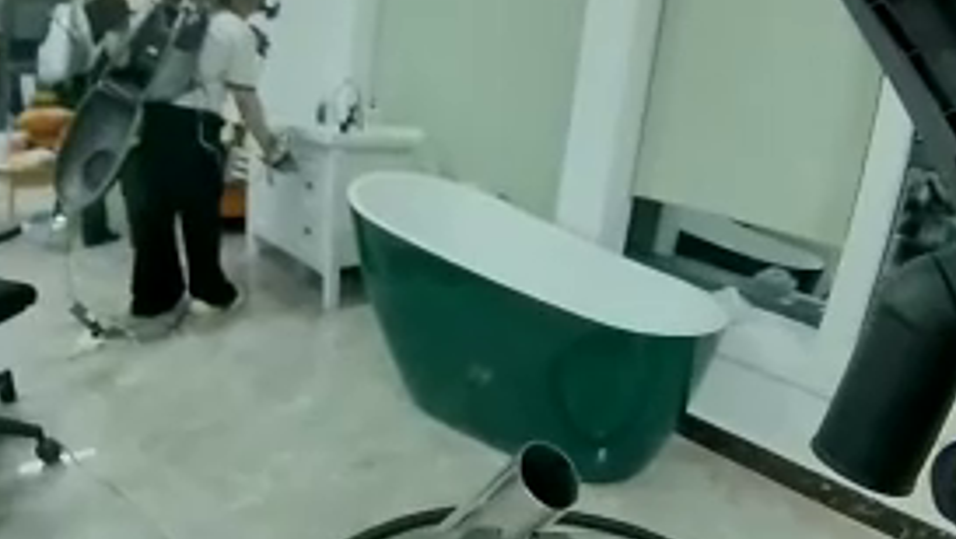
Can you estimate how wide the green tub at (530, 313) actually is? 1.01 m
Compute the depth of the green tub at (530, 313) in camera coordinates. 1.29 m
